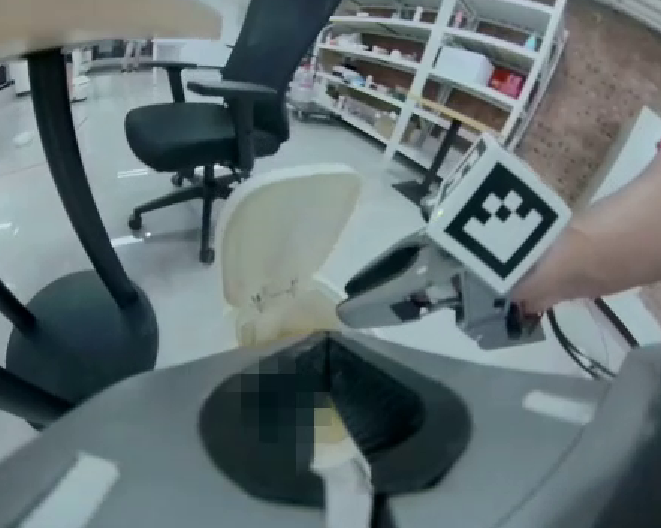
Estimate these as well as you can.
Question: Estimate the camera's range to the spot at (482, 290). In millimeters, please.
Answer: About 135 mm

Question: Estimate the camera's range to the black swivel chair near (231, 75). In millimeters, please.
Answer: About 673 mm

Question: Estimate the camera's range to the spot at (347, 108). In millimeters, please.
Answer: About 2727 mm

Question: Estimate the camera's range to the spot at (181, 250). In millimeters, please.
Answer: About 778 mm

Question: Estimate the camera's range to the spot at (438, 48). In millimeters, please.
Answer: About 1366 mm

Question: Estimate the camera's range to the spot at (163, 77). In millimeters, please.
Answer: About 2705 mm

